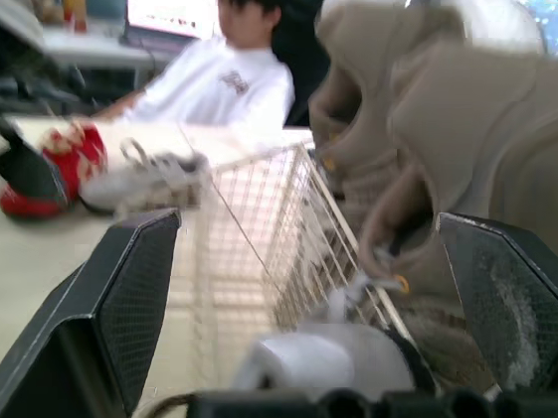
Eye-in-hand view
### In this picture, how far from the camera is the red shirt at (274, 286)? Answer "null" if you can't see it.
null

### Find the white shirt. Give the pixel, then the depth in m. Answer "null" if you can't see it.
(225, 91), 0.932m

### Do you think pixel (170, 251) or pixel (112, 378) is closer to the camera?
pixel (112, 378)

